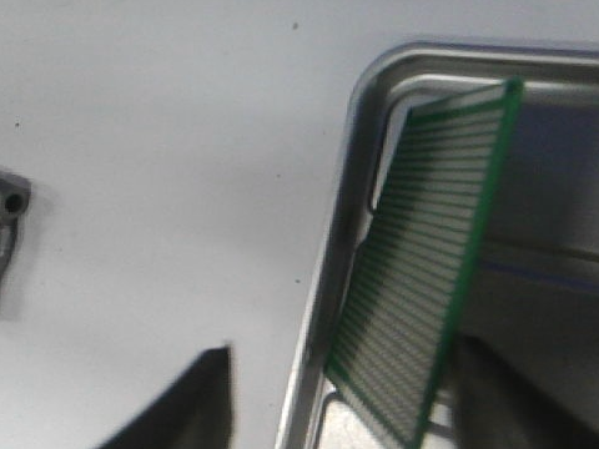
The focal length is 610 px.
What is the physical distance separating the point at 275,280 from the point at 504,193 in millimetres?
73

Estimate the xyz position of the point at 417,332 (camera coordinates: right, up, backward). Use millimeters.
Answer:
(25, -22, -127)

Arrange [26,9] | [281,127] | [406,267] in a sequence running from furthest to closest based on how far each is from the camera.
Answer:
[26,9]
[281,127]
[406,267]

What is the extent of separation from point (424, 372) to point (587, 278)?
0.181ft

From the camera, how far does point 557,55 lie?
0.492 ft

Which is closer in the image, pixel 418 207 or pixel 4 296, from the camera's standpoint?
pixel 418 207

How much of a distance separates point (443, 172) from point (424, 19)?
66mm

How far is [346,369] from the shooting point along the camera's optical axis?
0.525 ft

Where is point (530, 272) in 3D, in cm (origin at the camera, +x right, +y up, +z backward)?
(5.8, -1.2, -15.3)

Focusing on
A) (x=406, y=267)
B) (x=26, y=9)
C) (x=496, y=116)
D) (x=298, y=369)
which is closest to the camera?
(x=496, y=116)

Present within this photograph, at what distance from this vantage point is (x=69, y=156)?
235 mm

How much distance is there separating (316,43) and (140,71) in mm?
70

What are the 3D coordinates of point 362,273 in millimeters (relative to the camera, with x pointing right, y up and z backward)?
(17, -14, -168)

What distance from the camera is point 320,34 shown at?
0.192 m

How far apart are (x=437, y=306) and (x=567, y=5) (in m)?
0.092

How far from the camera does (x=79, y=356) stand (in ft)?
0.728

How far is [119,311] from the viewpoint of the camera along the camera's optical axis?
21.6 centimetres

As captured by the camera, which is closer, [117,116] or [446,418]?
[446,418]

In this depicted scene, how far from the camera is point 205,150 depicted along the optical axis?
0.207 meters

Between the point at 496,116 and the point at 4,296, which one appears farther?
the point at 4,296

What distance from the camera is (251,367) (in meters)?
0.191

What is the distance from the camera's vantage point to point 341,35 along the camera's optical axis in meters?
0.189
